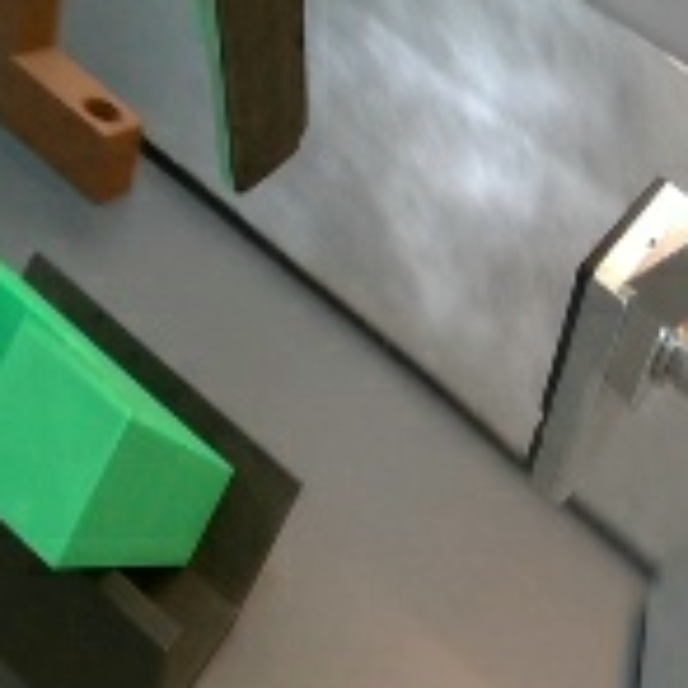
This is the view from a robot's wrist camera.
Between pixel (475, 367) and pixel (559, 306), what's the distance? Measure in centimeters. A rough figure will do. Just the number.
5

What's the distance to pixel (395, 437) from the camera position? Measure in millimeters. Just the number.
360

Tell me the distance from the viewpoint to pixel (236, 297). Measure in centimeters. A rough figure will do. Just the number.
38

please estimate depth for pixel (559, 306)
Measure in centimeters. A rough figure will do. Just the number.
40

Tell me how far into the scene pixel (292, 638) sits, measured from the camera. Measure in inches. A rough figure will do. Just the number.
10

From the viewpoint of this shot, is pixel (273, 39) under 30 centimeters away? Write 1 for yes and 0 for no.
1

